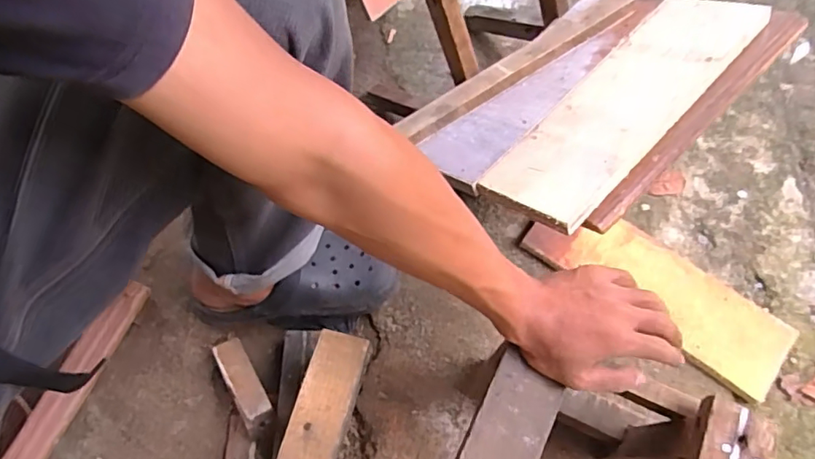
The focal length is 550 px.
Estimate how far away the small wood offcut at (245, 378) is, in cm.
68.5
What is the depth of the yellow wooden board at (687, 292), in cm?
73.8
